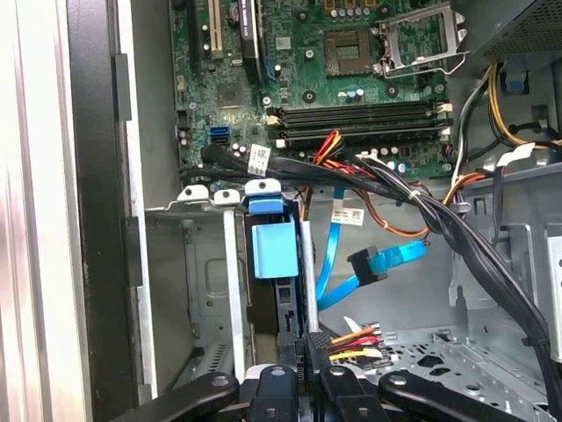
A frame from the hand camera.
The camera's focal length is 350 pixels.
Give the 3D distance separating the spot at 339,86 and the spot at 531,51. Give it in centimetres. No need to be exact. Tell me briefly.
Between the spot at 339,86 and the spot at 531,51, the distance is 16 centimetres.
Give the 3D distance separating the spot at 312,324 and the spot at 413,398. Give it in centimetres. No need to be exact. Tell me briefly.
Between the spot at 312,324 and the spot at 413,398, the distance is 8 centimetres.
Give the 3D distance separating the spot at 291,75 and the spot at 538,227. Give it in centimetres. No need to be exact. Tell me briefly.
Between the spot at 291,75 and the spot at 538,227, the distance is 22 centimetres.
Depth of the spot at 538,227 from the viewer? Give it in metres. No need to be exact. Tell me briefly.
The spot at 538,227 is at a depth of 0.22 metres.
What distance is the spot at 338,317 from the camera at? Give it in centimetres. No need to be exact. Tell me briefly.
Measured from the camera, the spot at 338,317 is 32 centimetres away.
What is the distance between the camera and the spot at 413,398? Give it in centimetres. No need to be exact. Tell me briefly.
Seen from the camera, the spot at 413,398 lies at a depth of 10 centimetres.
